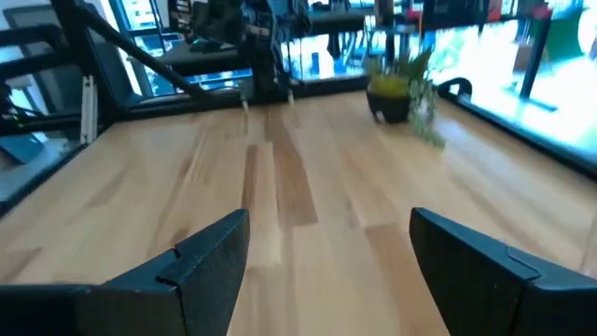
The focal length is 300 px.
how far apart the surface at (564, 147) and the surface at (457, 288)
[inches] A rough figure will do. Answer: 17
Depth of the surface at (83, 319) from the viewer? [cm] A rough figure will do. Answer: 4
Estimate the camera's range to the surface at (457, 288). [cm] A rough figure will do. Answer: 8
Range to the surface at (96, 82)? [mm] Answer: 647
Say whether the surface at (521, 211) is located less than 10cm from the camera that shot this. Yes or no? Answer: No.
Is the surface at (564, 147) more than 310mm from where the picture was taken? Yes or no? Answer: Yes.
